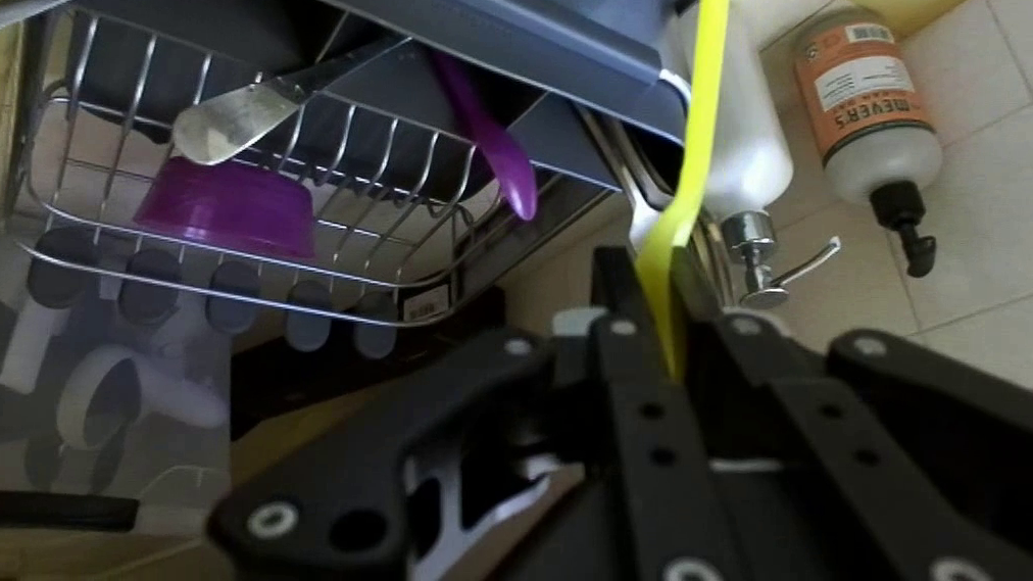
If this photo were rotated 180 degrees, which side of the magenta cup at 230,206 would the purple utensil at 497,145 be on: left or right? Left.
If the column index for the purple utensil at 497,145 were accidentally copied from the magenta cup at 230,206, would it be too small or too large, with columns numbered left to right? Too small.
